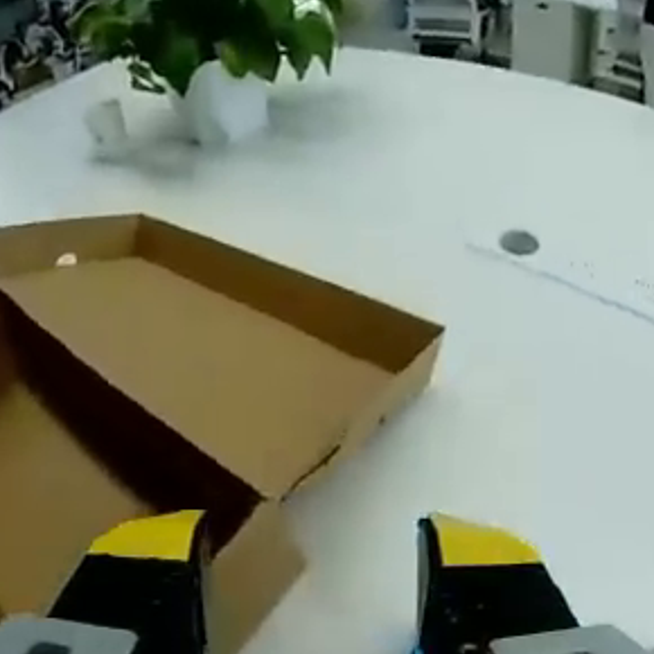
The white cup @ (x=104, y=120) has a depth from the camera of 26.1 inches.
